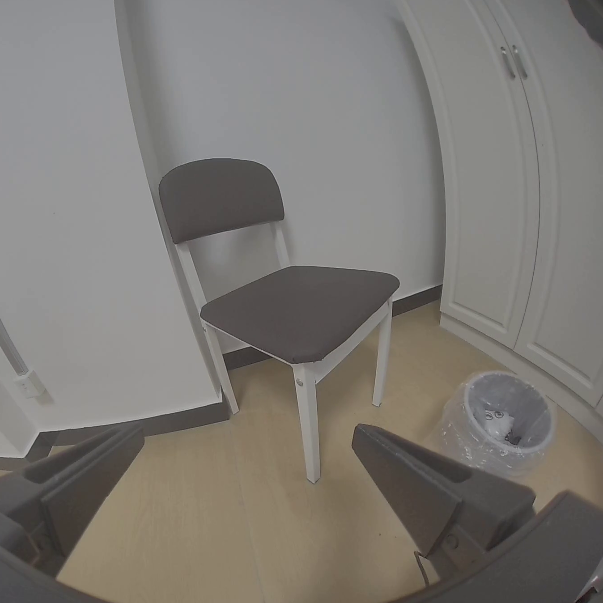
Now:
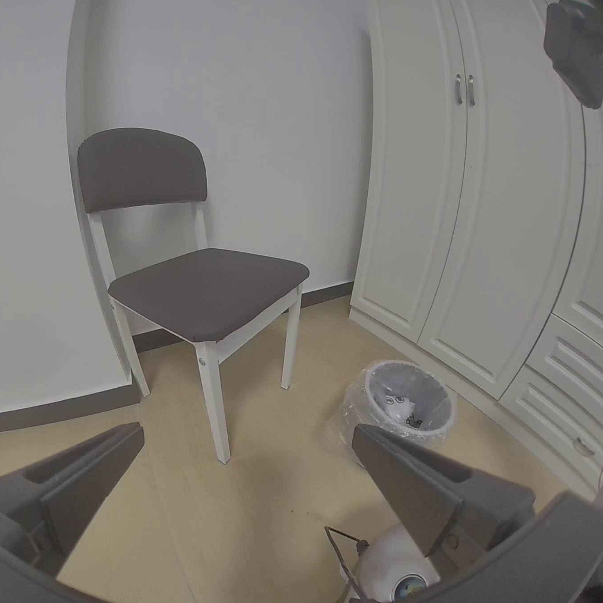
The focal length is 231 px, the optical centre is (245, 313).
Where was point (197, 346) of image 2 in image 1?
[295, 367]
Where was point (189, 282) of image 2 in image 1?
[280, 303]
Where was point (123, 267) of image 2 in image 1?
[212, 291]
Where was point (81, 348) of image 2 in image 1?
[175, 368]
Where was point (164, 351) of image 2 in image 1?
[252, 368]
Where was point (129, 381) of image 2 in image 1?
[219, 399]
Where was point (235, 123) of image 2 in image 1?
[299, 138]
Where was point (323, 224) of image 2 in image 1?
[402, 227]
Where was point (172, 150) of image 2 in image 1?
[245, 175]
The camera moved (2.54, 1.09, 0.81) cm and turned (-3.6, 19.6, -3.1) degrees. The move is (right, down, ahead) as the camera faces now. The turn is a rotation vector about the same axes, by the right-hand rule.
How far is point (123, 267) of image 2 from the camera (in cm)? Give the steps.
In image 1: (212, 291)
Lens distortion: too large to triangulate
Depth ~ 76.9 cm
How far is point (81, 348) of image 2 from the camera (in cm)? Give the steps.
In image 1: (175, 368)
Lens distortion: too large to triangulate
Depth ~ 56.1 cm
